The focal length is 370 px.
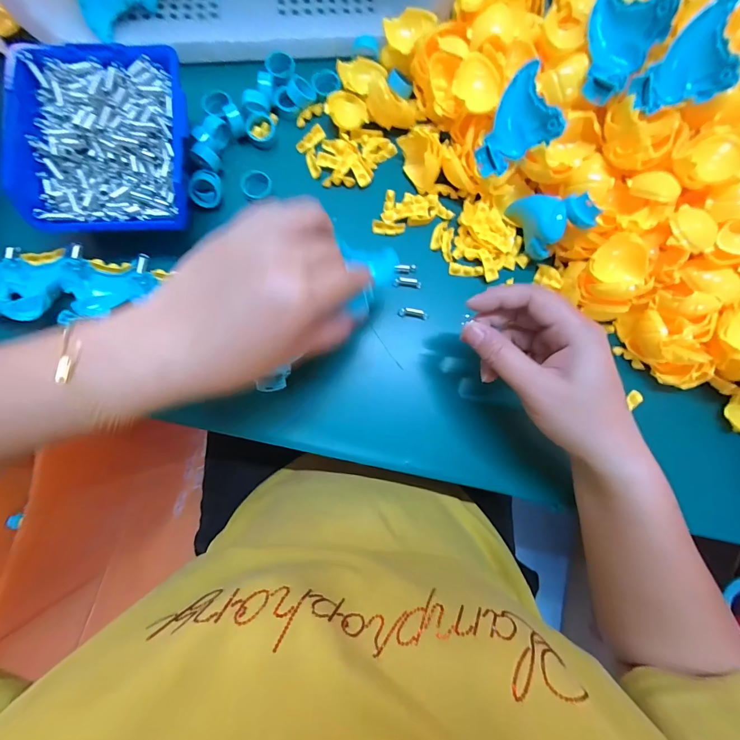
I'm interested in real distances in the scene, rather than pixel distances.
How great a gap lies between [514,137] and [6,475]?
20.79 inches

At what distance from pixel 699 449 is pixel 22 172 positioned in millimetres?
608

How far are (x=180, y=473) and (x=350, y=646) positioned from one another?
0.60 m

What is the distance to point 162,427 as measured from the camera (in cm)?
55.7

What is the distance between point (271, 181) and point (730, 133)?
14.21 inches

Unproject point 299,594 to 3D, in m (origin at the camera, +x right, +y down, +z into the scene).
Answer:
(-0.040, 0.128, 0.211)

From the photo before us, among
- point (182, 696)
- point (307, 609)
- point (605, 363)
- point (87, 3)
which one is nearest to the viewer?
point (182, 696)

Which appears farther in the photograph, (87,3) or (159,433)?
(159,433)

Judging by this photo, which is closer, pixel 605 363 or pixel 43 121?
pixel 605 363

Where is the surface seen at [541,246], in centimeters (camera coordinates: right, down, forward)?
(14.8, -10.7, 31.8)

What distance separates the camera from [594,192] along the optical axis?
316mm

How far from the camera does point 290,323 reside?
0.626ft

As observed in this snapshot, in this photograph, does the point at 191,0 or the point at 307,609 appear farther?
the point at 191,0

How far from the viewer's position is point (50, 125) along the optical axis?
0.949 ft

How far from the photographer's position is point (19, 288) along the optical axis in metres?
0.31

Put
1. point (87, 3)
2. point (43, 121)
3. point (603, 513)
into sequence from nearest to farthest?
1. point (603, 513)
2. point (43, 121)
3. point (87, 3)

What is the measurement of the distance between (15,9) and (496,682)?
0.56m

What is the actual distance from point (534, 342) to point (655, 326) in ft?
0.40

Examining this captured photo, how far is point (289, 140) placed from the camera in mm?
352

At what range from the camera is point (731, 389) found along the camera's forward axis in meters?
0.32

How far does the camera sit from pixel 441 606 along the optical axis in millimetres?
218

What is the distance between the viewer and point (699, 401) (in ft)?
1.10

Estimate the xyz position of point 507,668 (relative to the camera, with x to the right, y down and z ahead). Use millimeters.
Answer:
(71, 155, 192)
